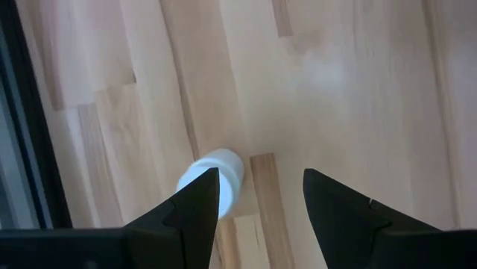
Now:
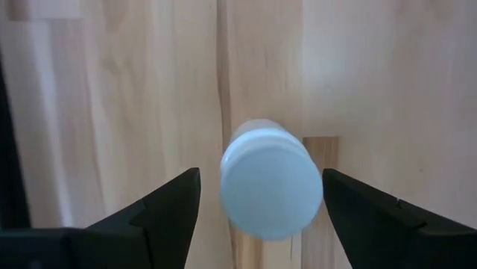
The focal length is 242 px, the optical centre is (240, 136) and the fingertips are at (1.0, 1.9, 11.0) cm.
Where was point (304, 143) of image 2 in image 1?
[251, 161]
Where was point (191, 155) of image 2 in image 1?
[176, 181]
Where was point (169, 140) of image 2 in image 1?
[160, 172]
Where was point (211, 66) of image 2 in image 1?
[180, 119]
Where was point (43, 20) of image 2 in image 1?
[73, 108]
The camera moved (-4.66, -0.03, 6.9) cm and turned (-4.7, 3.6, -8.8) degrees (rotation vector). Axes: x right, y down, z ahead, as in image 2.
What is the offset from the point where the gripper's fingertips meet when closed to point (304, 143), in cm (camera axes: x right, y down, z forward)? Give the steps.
In image 1: (251, 161)
Lens distortion: small
Without the rotation = (251, 161) rotated by (4.7, -3.6, 8.8) degrees = (233, 141)
Parallax in x = 233 - 304 = -71 px
Pixels from centre = 233 - 240 = -7 px
Depth = (focal length * move right - pixels from centre * move ahead) / parallax = (242 * (-4.66) - (-7) * 6.9) / (-71) = (-1127.72 - (-48.3)) / (-71) = -1079.42 / (-71) = 15.2 cm
Right of the camera = (x - centre x) * depth / focal length = (304 - 240) * 15.2 / 242 = 4.0 cm
Down from the camera = (y - centre y) * depth / focal length = (143 - 136) * 15.2 / 242 = 0.4 cm
From the fingertips = (right, down, depth) - fingertips = (4.0, 0.4, 15.2) - (1.0, 1.9, 11.0) = (3.0, -1.5, 4.2) cm
If I closed now, would that point be between the fingertips? no
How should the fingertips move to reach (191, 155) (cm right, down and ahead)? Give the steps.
In image 1: (176, 181)
Lens distortion: small
Without the rotation = (176, 181) rotated by (4.7, -3.6, 8.8) degrees = (156, 150)
Parallax in x = 156 - 191 = -35 px
Pixels from centre = 156 - 240 = -84 px
Depth = (focal length * move right - pixels from centre * move ahead) / parallax = (242 * (-4.66) - (-84) * 6.9) / (-35) = (-1127.72 - (-579.6)) / (-35) = -548.12 / (-35) = 15.7 cm
Right of the camera = (x - centre x) * depth / focal length = (191 - 240) * 15.7 / 242 = -3.2 cm
Down from the camera = (y - centre y) * depth / focal length = (155 - 136) * 15.7 / 242 = 1.2 cm
From the fingertips = (right, down, depth) - fingertips = (-3.2, 1.2, 15.7) - (1.0, 1.9, 11.0) = (-4.2, -0.7, 4.7) cm
If I closed now, would that point be between the fingertips? no
